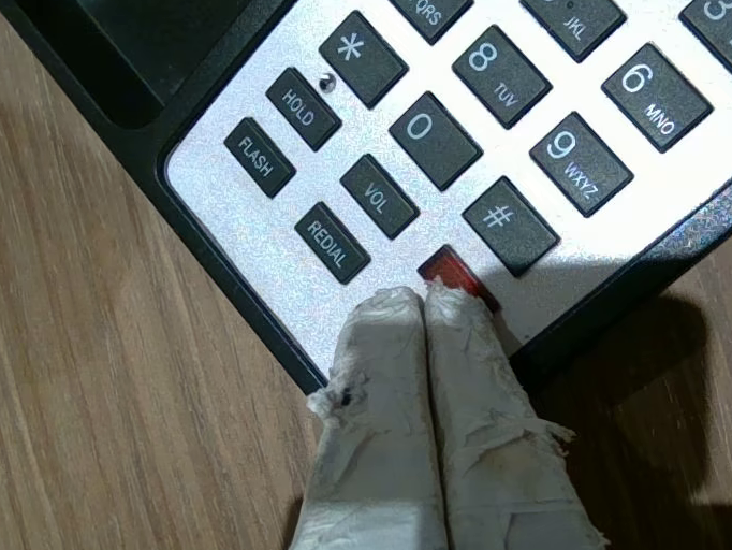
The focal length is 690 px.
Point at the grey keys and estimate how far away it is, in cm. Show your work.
Location: (503, 72)
Edges: (471, 45), (529, 107)
Apparent span = √((529 - 471)² + (107 - 45)²) = 85 px
Real span ≈ 1.5 cm
Depth = focal length · real span / apparent span = 690 · 1.5 / 85 = 12.2 cm
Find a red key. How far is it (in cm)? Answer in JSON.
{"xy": [453, 273], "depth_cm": 12.6}
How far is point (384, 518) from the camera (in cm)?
8.1
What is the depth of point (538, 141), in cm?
11.9
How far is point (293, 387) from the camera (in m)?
0.146
